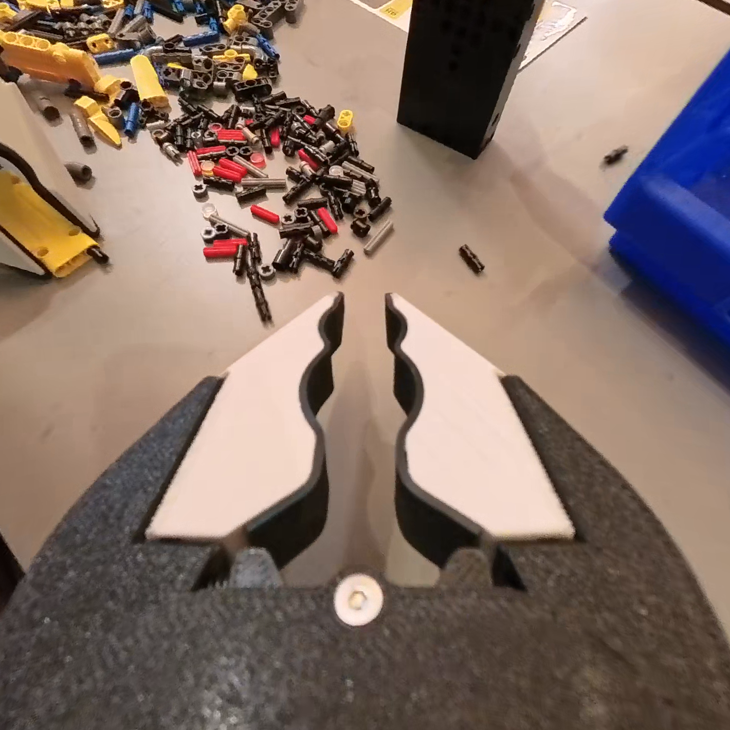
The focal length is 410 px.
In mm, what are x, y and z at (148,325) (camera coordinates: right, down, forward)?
(-98, -19, 188)

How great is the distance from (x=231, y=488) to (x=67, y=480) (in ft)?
0.423

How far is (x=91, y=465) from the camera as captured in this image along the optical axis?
0.538ft

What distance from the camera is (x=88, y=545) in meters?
0.064

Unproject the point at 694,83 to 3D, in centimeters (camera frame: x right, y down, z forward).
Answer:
(23.5, -20.2, 27.9)

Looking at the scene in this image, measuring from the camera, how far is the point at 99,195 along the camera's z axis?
213mm

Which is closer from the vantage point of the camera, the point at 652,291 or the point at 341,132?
the point at 652,291

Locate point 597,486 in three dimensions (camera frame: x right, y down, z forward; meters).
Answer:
(0.040, 0.020, 0.072)

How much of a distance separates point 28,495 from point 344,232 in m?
0.173

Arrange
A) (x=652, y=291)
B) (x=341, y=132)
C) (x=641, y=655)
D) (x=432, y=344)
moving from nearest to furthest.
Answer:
(x=641, y=655), (x=432, y=344), (x=652, y=291), (x=341, y=132)

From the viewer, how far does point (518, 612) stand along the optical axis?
0.174 feet

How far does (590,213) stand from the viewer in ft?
0.746

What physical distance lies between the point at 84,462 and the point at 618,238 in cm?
26.4

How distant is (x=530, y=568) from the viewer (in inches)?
2.42

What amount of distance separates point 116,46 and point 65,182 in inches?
5.82

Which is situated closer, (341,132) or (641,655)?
(641,655)

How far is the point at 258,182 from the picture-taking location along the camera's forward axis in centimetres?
21.7

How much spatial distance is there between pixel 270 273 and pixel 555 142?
197 millimetres

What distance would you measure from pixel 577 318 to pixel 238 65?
0.251 meters

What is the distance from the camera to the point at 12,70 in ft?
0.769

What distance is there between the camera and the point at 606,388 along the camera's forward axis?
0.616ft

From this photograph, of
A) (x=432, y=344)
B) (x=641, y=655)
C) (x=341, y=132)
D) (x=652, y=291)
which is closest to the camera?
(x=641, y=655)
